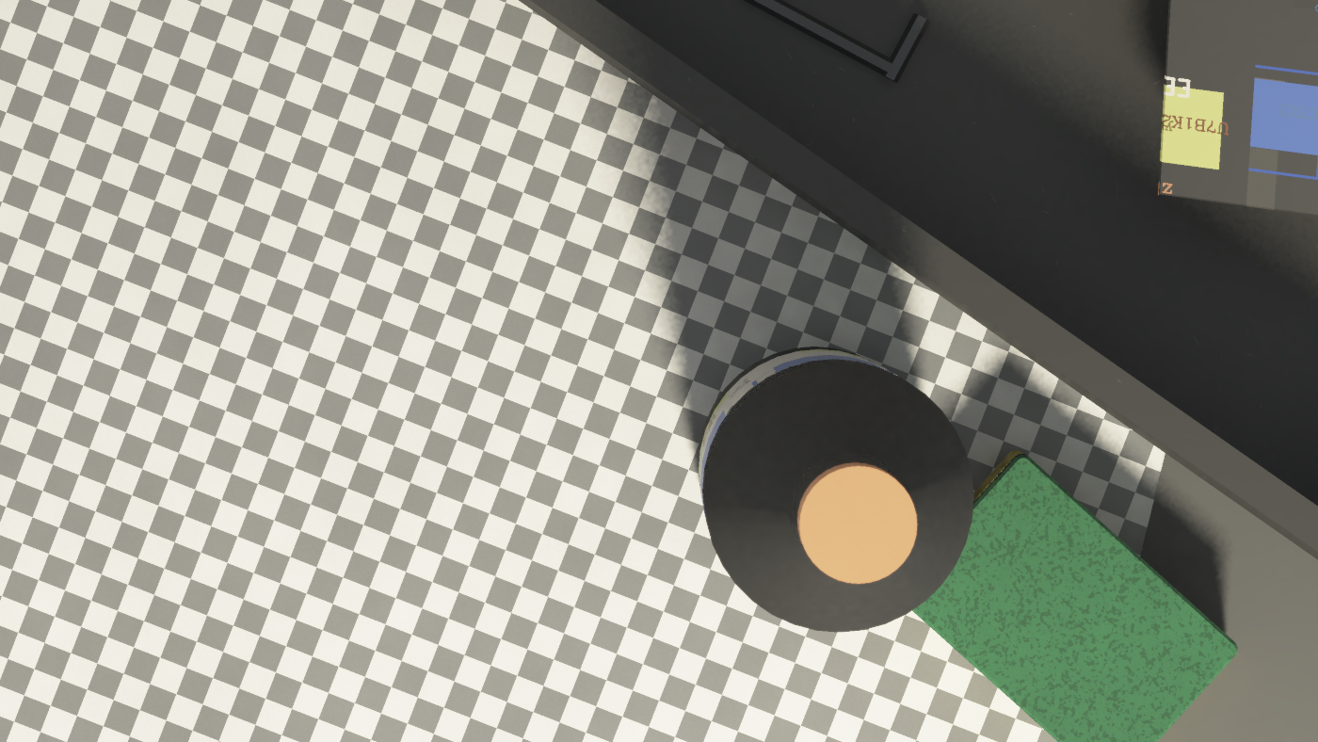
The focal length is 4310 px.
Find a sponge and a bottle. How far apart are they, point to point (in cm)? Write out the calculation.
Sponge: at (1071, 616), depth ~ 136.9 cm
Bottle: at (833, 490), depth ~ 109.7 cm
Difference in the image plane ~ 9.9 cm
Depth difference = 136.9 - 109.7 = 27.2 cm
Straight-line distance = sqrt(difference in the image plane**2 + depth difference**2) = sqrt(9.9**2 + 27.2**2) = 28.9 cm
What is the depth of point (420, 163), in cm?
139.5
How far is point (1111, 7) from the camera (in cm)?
139.0
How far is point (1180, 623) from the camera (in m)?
1.369
